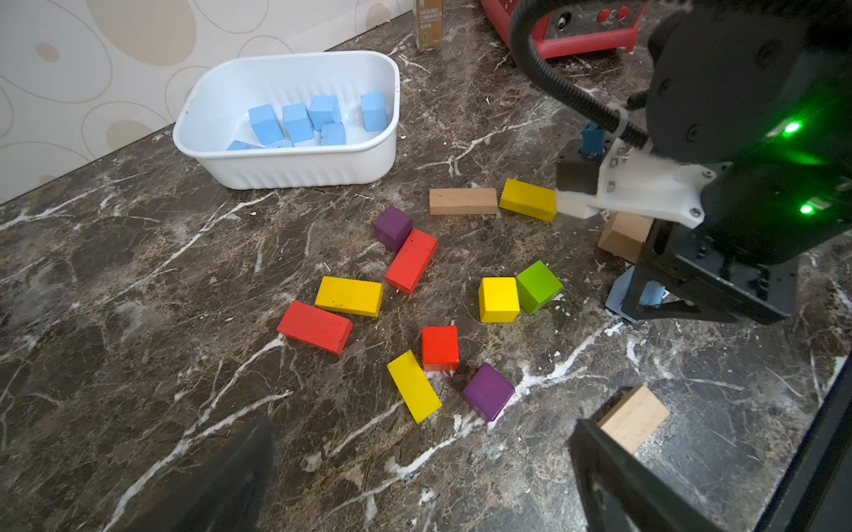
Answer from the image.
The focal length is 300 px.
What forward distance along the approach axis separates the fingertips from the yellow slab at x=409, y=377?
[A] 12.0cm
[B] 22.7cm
A
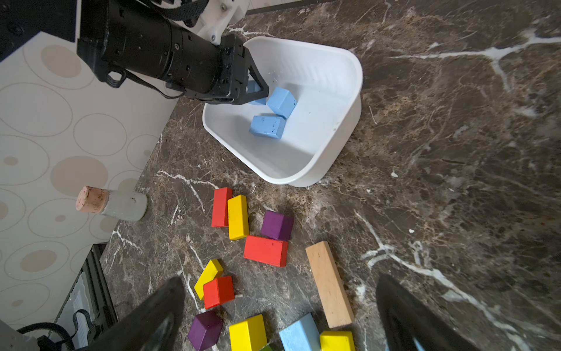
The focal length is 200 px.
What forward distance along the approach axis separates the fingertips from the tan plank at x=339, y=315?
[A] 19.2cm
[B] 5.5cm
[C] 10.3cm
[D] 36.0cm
B
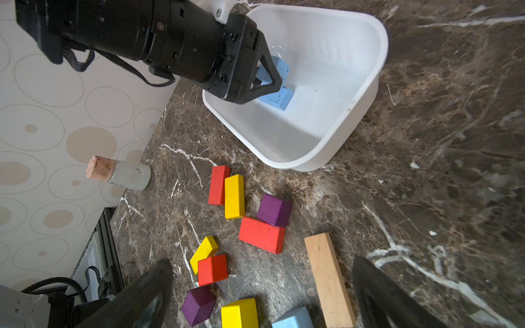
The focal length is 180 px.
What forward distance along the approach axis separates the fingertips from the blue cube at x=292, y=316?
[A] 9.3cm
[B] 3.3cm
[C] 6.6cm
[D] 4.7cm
B
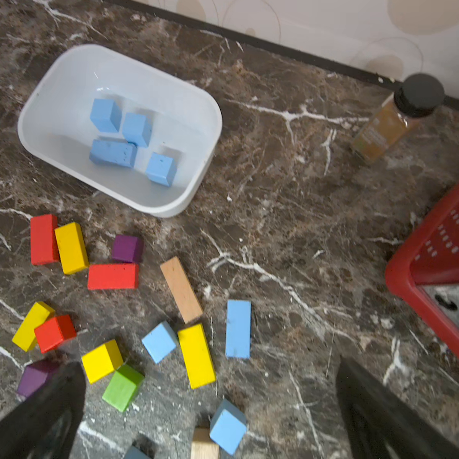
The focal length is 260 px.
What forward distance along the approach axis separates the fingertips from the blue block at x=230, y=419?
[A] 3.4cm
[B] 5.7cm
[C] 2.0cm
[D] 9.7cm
D
